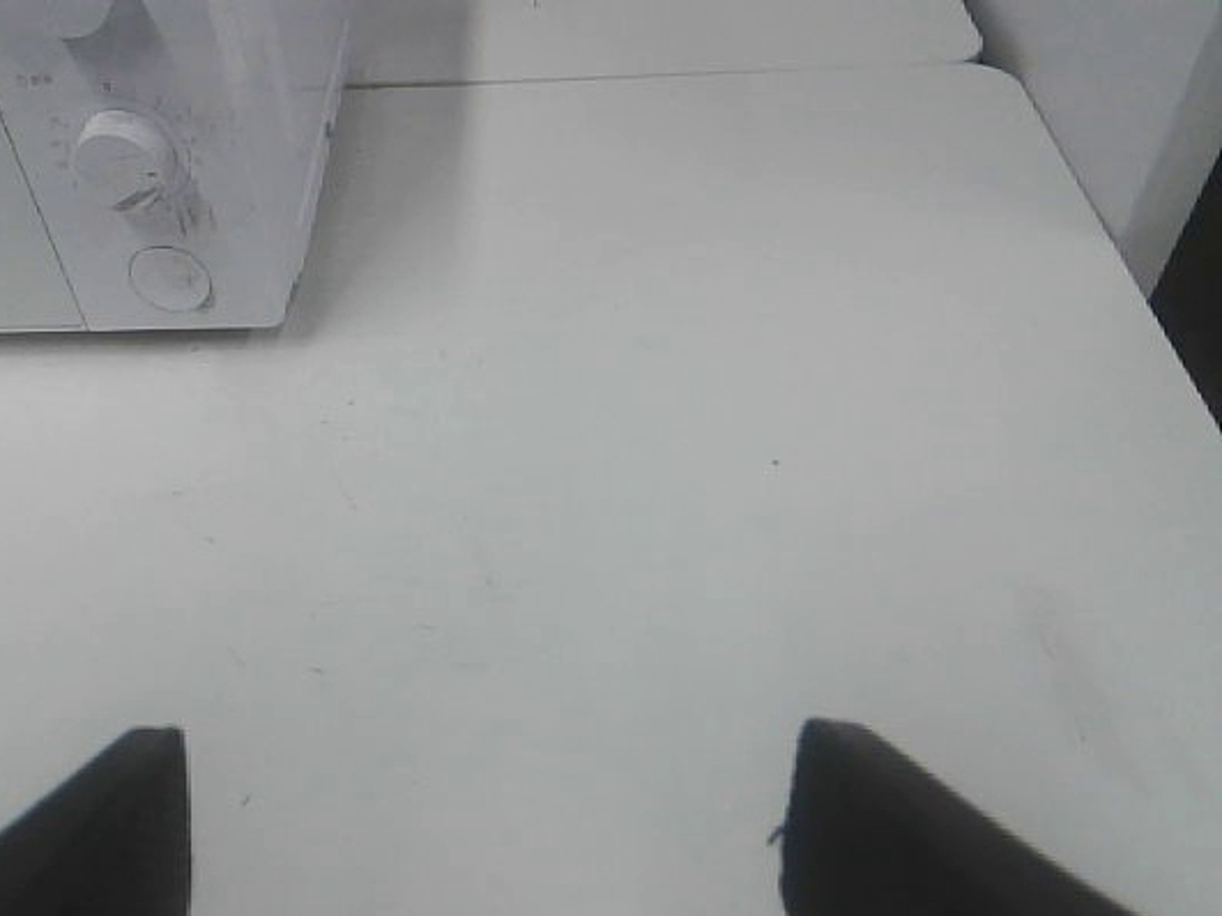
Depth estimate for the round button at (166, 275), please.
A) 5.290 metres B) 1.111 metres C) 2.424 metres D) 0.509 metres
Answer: D) 0.509 metres
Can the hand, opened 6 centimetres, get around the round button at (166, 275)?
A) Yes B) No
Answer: A) Yes
